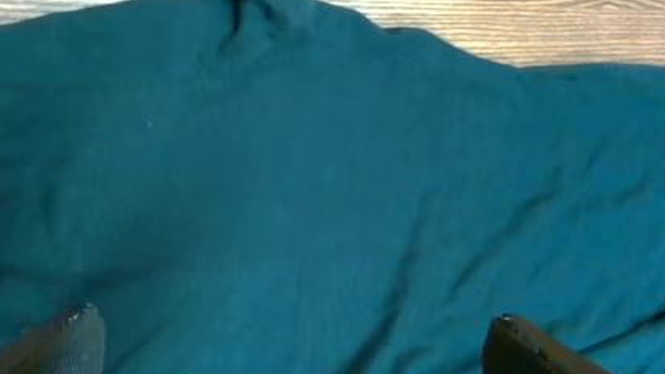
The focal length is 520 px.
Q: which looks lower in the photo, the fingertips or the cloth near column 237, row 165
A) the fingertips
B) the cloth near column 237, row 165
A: A
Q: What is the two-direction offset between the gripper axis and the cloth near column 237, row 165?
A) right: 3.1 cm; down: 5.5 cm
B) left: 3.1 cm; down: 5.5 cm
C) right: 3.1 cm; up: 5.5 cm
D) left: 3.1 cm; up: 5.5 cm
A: B
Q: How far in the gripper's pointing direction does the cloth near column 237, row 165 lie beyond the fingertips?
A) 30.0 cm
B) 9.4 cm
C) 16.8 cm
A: C
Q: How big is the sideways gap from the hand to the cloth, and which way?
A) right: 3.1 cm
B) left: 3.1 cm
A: B
